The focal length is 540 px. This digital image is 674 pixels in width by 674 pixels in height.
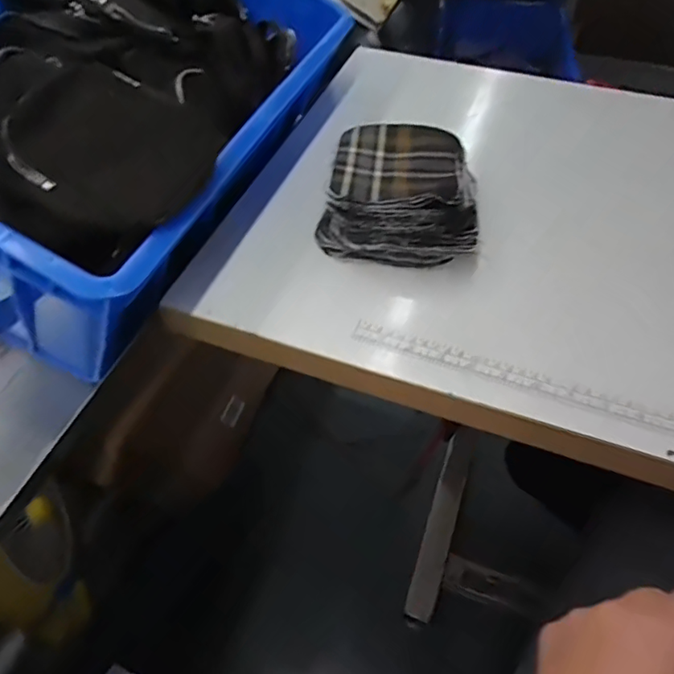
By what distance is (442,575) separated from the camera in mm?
972

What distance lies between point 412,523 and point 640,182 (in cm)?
75.2

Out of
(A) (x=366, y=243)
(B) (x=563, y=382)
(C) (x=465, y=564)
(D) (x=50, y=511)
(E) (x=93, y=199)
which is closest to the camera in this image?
(E) (x=93, y=199)

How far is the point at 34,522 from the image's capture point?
0.674m

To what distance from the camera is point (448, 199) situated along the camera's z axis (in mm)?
462

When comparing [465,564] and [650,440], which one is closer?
[650,440]

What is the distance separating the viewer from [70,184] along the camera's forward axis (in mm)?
395

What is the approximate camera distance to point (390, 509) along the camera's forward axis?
112.2 centimetres

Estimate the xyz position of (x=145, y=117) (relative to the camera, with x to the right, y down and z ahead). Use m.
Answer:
(-0.151, -0.174, 0.424)

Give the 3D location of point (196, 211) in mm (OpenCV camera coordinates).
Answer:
(-112, -100, 429)

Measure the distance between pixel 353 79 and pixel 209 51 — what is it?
7.30 inches

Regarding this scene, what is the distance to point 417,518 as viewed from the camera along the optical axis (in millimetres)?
1104

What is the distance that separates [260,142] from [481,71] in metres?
0.370

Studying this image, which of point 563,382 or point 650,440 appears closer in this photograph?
point 650,440

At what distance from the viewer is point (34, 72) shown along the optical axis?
1.396 feet

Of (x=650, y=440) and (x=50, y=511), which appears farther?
(x=50, y=511)

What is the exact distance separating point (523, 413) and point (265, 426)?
799mm

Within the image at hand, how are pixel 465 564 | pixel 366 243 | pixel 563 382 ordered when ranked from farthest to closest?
pixel 465 564 > pixel 563 382 > pixel 366 243

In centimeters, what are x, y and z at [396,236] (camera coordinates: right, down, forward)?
(5.3, -8.9, 47.4)

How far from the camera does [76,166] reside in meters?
0.395

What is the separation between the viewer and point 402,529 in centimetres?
111.6

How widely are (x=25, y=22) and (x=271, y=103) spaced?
24.1 centimetres

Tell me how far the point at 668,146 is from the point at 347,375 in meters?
0.610
